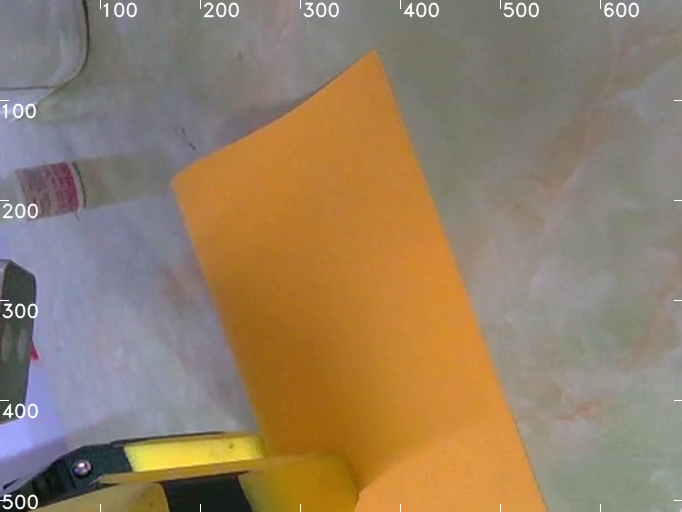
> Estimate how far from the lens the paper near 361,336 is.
7.4 in
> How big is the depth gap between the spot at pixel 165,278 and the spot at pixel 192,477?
6.1 in
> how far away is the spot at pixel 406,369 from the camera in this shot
6.9 in
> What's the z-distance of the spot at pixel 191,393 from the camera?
12.8 in
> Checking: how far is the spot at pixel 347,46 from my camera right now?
6.4 in
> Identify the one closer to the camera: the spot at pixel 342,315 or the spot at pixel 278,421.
the spot at pixel 342,315
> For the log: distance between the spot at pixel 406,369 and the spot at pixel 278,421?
3.6 in
